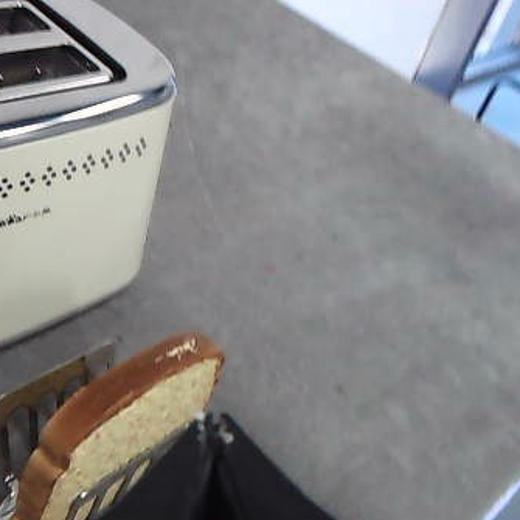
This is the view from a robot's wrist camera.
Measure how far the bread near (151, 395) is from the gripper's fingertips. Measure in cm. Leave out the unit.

18.0

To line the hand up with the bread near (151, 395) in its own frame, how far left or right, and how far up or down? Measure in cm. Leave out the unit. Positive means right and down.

(-2.7, 7.8)

